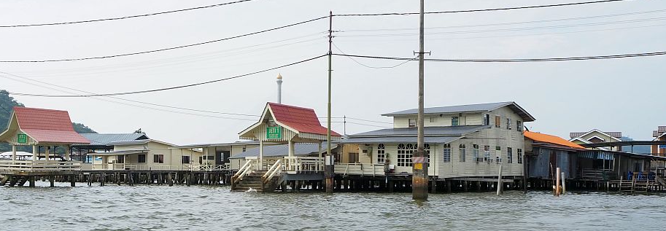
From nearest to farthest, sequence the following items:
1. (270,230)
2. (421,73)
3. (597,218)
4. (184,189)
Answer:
(270,230) → (597,218) → (421,73) → (184,189)

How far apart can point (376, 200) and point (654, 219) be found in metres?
13.9

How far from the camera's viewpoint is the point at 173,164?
76527mm

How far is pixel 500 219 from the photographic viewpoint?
2722 centimetres

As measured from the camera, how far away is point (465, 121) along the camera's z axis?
4994cm

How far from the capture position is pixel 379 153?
1827 inches

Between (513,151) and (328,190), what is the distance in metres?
16.8

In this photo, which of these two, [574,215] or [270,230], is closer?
[270,230]

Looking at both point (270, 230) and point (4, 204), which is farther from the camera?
point (4, 204)

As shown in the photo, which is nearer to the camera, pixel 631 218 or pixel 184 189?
pixel 631 218

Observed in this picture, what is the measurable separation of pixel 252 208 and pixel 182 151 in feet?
158

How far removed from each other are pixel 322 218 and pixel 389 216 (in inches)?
110

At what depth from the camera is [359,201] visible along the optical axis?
36.5 m

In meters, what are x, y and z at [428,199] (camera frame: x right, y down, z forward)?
(4.86, 4.27, 37.39)

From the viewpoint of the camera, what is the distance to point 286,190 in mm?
44264

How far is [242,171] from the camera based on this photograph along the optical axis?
151 ft

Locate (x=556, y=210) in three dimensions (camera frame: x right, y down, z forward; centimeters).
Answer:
(987, 419, 3245)

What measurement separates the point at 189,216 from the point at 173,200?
9845mm

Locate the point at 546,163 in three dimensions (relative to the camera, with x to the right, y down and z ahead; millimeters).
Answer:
(16551, 3728, 56804)

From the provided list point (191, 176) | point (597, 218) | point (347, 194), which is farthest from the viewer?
point (191, 176)

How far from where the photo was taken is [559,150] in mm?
57010

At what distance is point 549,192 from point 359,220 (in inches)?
1180

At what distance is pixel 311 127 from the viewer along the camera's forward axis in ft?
151
